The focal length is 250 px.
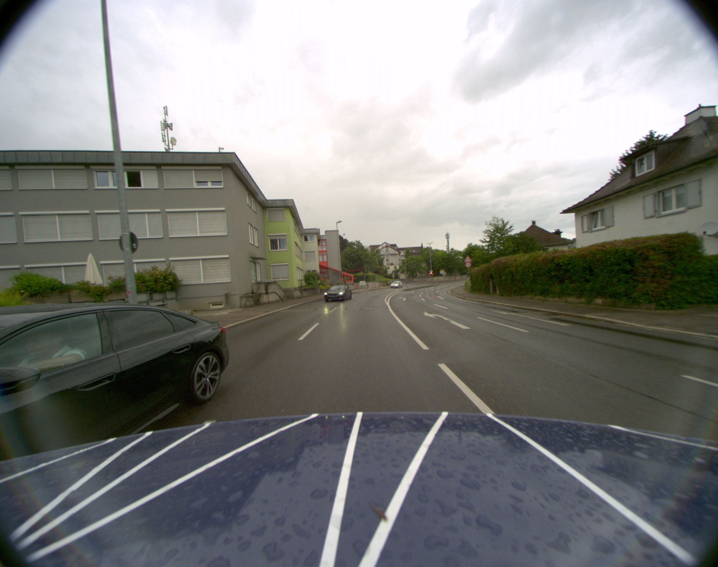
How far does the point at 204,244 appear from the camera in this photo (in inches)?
667

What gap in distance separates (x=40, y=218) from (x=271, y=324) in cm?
1755

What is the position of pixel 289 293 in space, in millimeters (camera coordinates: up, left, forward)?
(-792, 7601, 26997)

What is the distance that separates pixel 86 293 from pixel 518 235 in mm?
35800

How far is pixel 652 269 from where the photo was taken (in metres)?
8.57

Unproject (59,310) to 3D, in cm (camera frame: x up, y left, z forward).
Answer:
(-116, 1445, 1210)

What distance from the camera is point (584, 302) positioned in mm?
11498

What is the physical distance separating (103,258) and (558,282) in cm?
2673

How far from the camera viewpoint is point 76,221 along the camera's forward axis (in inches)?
626

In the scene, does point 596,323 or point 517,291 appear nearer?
point 596,323

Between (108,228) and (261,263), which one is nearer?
(108,228)

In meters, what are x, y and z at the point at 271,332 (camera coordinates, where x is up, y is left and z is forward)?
(-1.67, 3.25, 9.21)

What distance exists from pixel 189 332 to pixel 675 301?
1397cm

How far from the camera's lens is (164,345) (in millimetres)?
2892

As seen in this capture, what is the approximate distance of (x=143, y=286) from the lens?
13.5 m

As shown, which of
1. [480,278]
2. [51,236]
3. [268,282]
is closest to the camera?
[51,236]

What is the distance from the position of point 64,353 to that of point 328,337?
6.04 metres

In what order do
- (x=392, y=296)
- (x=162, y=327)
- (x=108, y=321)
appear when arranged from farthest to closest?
(x=392, y=296)
(x=162, y=327)
(x=108, y=321)

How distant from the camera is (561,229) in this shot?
47.6m

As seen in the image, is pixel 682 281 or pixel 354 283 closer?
pixel 682 281

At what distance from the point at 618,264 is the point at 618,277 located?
0.54 metres

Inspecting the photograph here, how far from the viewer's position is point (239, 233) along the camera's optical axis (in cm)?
1834

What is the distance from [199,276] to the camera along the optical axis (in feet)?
55.9
